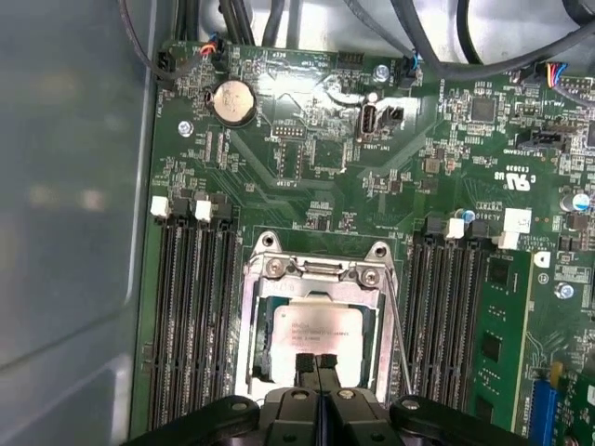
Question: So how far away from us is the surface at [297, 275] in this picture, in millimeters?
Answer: Roughly 178 millimeters.

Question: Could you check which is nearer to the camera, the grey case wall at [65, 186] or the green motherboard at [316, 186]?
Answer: The grey case wall.

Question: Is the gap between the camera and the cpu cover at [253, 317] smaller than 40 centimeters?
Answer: Yes.

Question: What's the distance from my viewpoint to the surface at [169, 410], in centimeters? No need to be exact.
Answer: Roughly 19 centimeters.

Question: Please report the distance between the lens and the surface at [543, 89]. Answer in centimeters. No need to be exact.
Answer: Roughly 18 centimeters.

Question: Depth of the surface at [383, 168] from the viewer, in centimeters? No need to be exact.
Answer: Roughly 18 centimeters.

